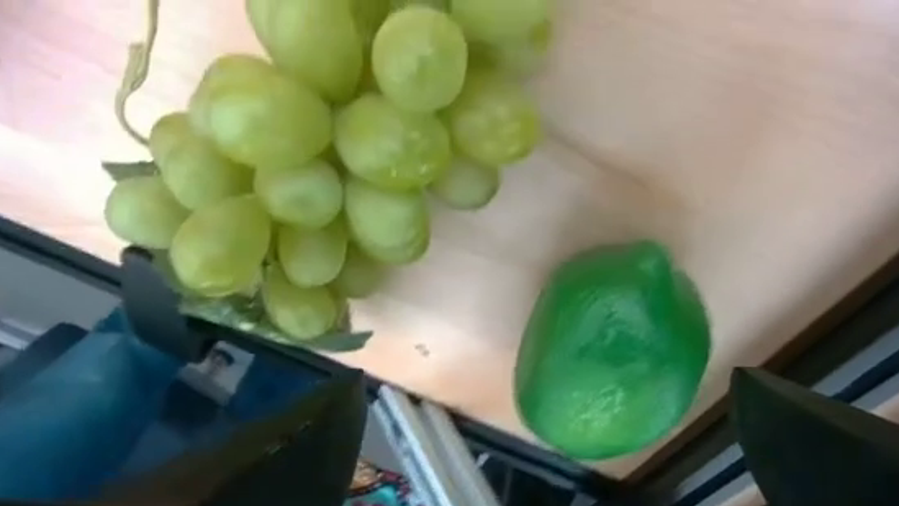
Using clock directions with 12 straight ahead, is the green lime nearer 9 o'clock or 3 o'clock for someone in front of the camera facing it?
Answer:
9 o'clock
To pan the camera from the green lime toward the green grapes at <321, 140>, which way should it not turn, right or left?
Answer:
right
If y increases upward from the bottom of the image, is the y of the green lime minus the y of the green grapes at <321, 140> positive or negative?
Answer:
negative
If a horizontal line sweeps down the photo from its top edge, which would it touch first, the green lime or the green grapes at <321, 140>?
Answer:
the green grapes
